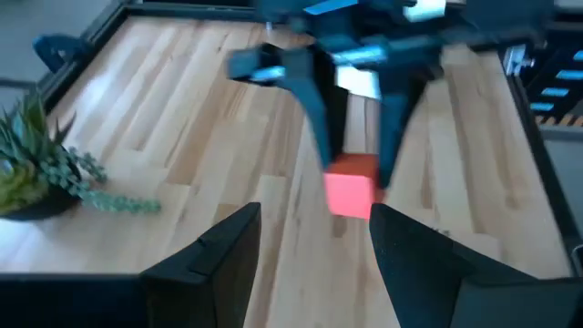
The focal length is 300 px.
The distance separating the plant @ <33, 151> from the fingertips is 0.37 m.
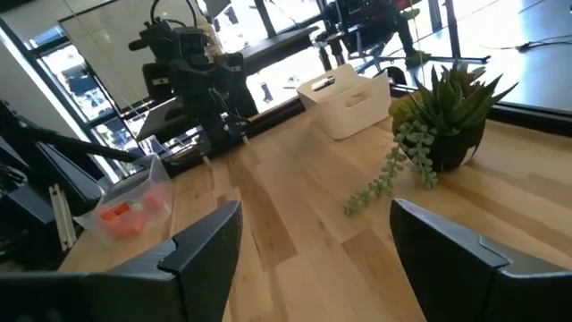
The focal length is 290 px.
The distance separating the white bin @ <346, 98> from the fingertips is 0.41 m.
